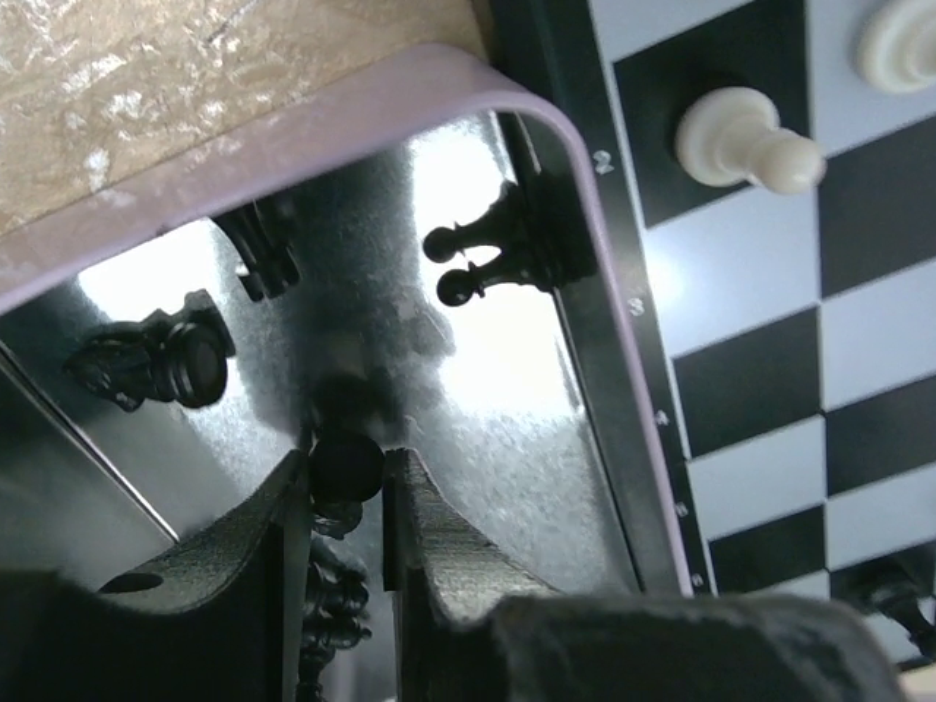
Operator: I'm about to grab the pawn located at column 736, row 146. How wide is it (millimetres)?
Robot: 22 millimetres.
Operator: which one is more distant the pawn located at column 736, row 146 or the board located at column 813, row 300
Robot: The board.
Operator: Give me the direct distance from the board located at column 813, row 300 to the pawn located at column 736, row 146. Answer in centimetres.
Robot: 4.8 centimetres.
